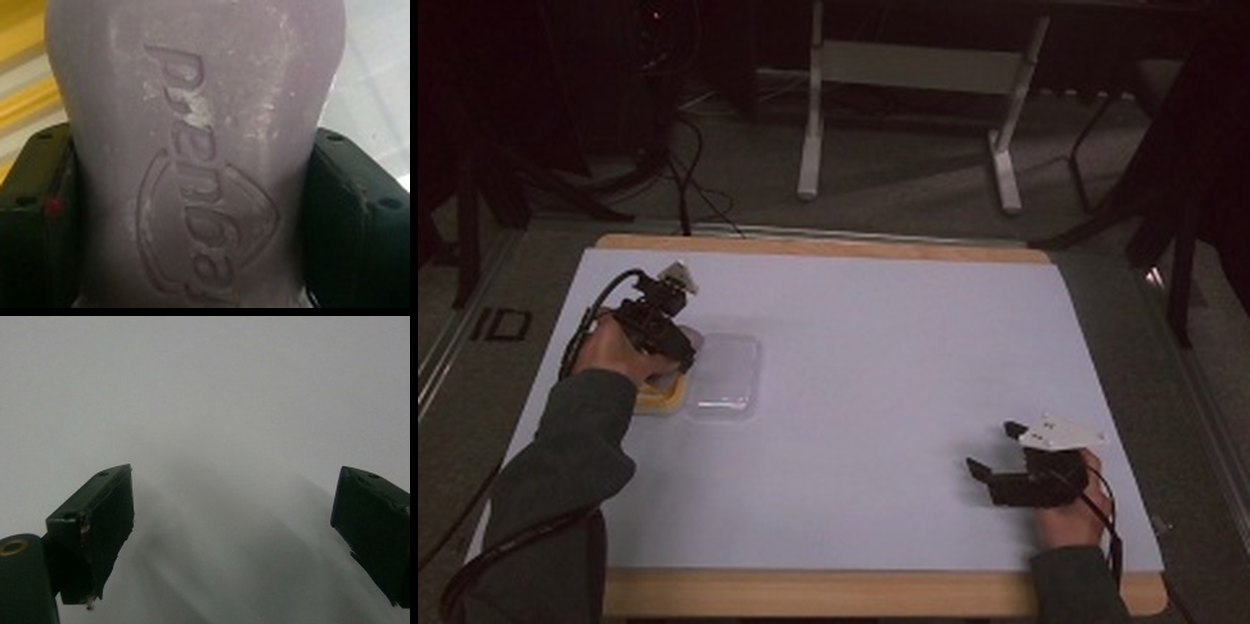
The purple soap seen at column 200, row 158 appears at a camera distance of 6.8 cm.
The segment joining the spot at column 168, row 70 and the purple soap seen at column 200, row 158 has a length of 1.3 cm.
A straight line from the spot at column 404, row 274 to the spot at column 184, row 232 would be 3.2 cm long.
